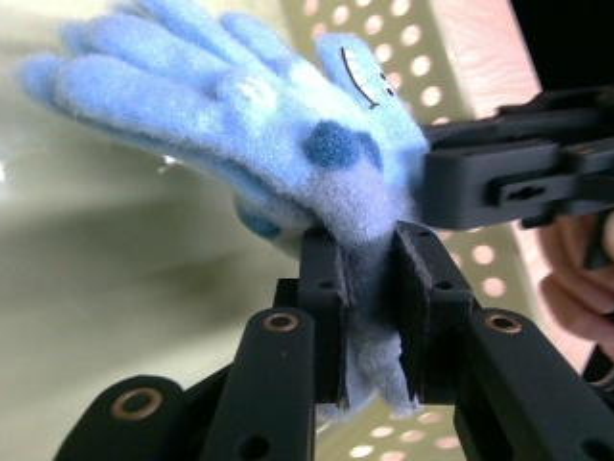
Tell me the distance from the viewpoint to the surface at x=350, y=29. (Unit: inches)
8.3in.
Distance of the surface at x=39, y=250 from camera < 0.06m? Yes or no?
No.
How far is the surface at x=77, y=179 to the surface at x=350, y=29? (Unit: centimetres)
14.6cm.
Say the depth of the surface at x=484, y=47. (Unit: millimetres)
468mm.
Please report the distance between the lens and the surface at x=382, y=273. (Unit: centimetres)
9.3cm.
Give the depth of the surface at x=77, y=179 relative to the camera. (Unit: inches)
5.8in.
